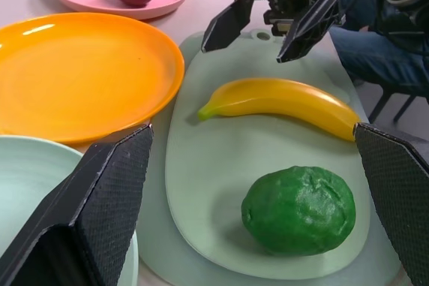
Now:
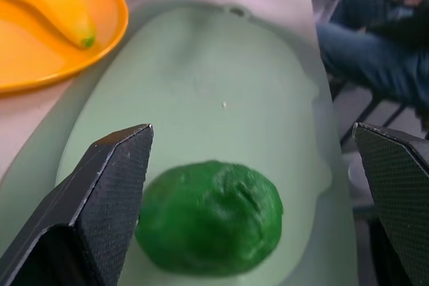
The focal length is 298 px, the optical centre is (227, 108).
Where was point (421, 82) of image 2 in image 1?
[428, 71]
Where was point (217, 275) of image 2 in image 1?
[316, 251]
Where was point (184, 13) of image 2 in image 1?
hidden
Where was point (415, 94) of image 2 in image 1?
[425, 82]
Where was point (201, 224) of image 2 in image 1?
[302, 213]
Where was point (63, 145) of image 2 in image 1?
[163, 170]
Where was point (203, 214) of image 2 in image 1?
[302, 206]
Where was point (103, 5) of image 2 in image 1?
[156, 48]
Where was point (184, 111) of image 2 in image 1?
[246, 130]
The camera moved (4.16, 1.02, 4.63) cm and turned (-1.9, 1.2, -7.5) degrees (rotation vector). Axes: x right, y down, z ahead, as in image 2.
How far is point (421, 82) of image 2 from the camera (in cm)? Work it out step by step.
In image 1: (428, 71)
Lens distortion: too large to triangulate
Depth by eye ≈ 84.3 cm
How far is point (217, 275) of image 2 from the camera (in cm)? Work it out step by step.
In image 1: (316, 251)
Lens distortion: small
Without the rotation = (316, 251) rotated by (1.9, -1.2, 7.5) degrees = (290, 248)
Shift in x = 290 - 217 = 73 px
Pixels from centre = 290 - 227 = 63 px
Depth = (focal length * move right - pixels from centre * move ahead) / shift = (298 * 4.16 - 63 * 4.63) / 73 = (1239.68 - 291.69) / 73 = 947.99 / 73 = 13.0 cm
